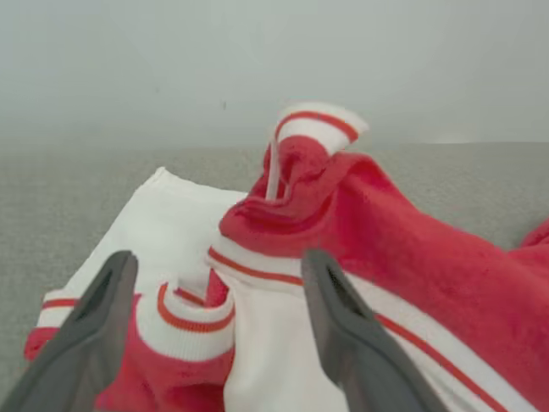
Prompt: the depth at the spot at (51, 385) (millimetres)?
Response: 63

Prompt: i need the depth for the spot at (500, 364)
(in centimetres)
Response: 16.6

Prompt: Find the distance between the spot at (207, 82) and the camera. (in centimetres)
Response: 53.3

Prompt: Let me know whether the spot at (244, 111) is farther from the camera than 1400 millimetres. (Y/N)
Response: N

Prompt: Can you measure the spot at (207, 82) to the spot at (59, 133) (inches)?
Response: 7.9

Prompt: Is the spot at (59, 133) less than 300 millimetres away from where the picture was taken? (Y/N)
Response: N

